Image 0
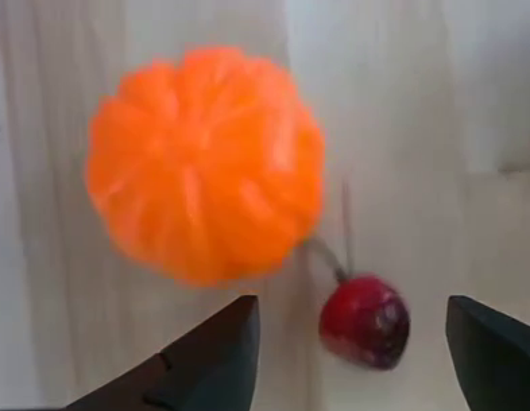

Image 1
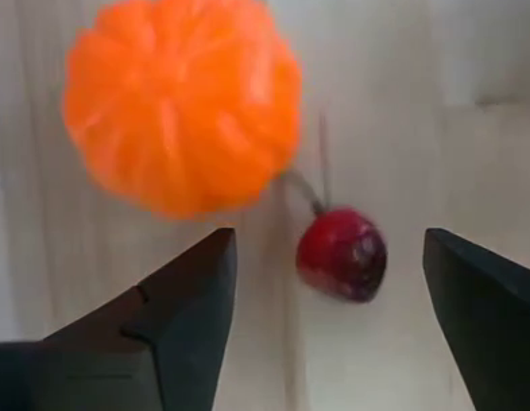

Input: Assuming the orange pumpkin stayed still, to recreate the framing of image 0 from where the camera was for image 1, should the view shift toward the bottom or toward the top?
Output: Toward the top
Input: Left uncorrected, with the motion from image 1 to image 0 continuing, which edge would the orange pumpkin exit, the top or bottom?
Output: Bottom
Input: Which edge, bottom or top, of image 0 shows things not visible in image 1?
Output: Top
